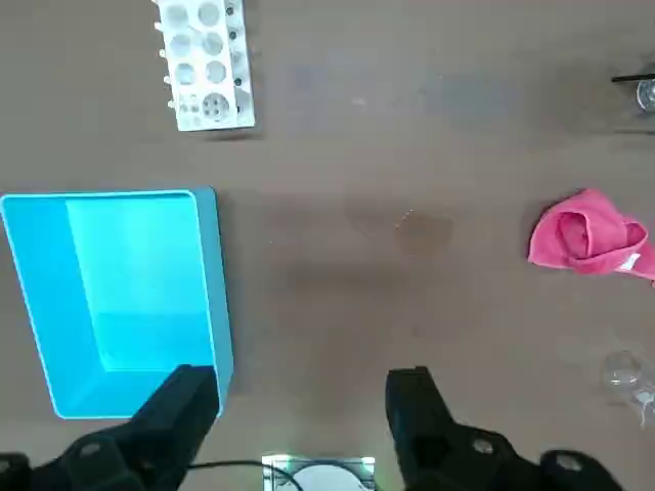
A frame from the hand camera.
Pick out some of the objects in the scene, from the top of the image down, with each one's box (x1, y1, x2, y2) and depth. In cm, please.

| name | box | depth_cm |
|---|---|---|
| white perforated plastic rack | [154, 0, 255, 131] | 42.6 |
| blue plastic bin | [0, 188, 233, 418] | 61.1 |
| pink cloth | [528, 189, 655, 280] | 53.0 |
| clear plastic object | [602, 351, 655, 428] | 63.0 |

